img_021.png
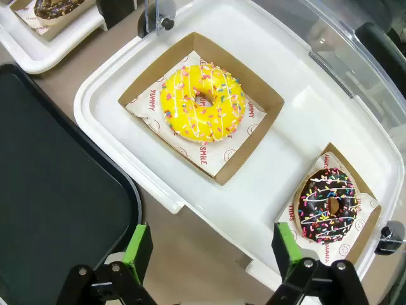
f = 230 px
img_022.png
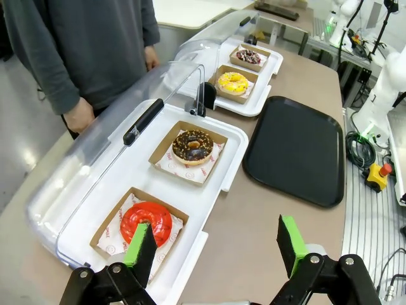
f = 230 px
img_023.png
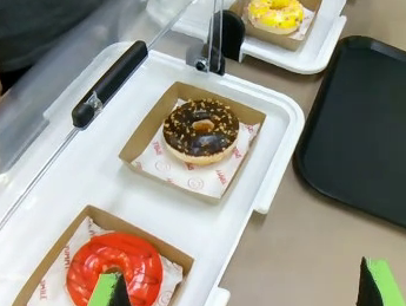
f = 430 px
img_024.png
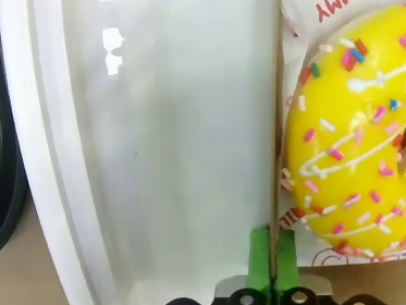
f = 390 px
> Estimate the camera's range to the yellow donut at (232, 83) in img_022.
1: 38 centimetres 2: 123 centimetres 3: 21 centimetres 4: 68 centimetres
4: 68 centimetres
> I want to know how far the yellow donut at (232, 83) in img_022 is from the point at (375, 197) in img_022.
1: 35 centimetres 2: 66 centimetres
2: 66 centimetres
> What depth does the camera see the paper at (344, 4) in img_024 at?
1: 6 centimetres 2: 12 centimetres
2: 12 centimetres
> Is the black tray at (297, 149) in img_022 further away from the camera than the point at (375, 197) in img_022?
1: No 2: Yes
1: No
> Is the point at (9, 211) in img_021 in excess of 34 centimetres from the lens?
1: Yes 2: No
2: No
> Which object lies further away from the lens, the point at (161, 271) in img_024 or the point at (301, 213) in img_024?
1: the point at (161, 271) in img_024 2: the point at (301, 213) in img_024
1: the point at (161, 271) in img_024
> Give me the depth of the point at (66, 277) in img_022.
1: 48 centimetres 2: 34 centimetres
2: 34 centimetres
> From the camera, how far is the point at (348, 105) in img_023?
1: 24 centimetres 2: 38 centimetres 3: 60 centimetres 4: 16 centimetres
3: 60 centimetres
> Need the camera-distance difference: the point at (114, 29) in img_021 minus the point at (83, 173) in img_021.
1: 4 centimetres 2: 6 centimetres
1: 4 centimetres
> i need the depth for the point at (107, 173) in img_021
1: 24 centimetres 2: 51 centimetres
1: 24 centimetres
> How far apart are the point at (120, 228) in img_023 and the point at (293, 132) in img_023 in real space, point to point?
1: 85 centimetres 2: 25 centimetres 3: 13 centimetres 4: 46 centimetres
2: 25 centimetres
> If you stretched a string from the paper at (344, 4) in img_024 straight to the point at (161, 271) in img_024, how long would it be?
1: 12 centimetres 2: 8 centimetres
1: 12 centimetres
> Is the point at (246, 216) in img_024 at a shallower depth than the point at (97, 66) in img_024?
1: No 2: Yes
1: No
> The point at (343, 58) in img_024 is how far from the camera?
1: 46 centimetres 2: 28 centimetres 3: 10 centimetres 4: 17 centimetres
3: 10 centimetres
